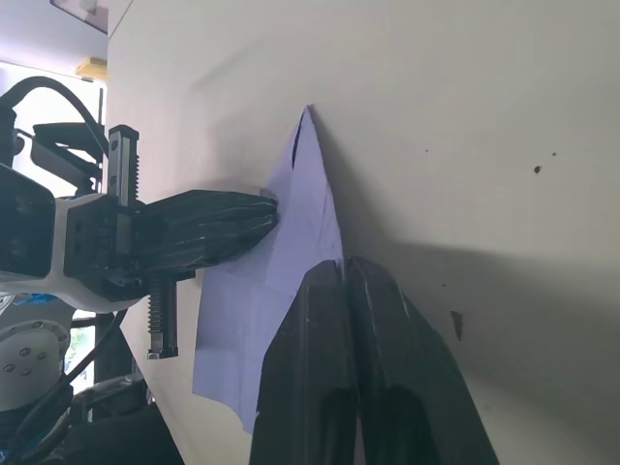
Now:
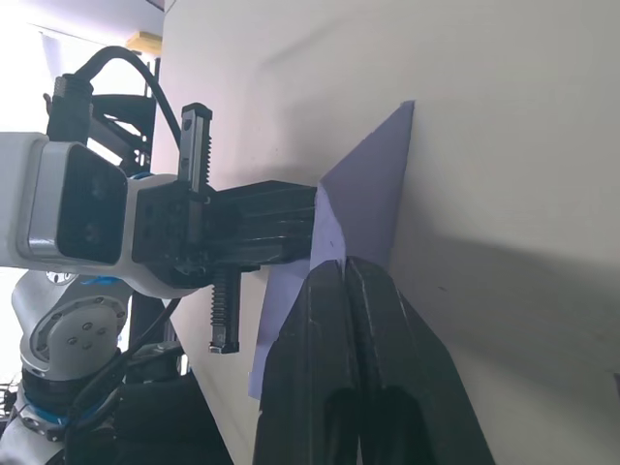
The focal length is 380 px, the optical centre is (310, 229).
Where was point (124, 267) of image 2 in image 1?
[56, 283]
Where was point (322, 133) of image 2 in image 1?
[244, 144]
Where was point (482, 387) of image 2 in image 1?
hidden
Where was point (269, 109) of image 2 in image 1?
[201, 126]
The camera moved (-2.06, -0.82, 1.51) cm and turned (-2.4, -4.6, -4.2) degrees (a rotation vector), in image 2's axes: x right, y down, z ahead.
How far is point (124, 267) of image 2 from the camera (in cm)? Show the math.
In image 1: (56, 283)
Lens distortion: small
Corrected for the turn = (56, 283) rotated by (2.4, 4.6, 4.2) degrees = (96, 248)
Disparity in x = 96 - 124 = -28 px
Pixels from centre = 96 - 310 = -214 px
Depth = (focal length · move right - pixels from centre · move ahead) / disparity = (380 · (-2.06) - (-214) · 1.51) / (-28) = (-782.8 - (-323.14)) / (-28) = -459.66 / (-28) = 16.4 cm
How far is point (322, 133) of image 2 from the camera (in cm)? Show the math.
In image 1: (244, 144)
Lens distortion: small
Corrected for the turn = (244, 144) rotated by (2.4, 4.6, 4.2) degrees = (281, 125)
Disparity in x = 281 - 322 = -41 px
Pixels from centre = 281 - 310 = -29 px
Depth = (focal length · move right - pixels from centre · move ahead) / disparity = (380 · (-2.06) - (-29) · 1.51) / (-41) = (-782.8 - (-43.79)) / (-41) = -739.01 / (-41) = 18.0 cm
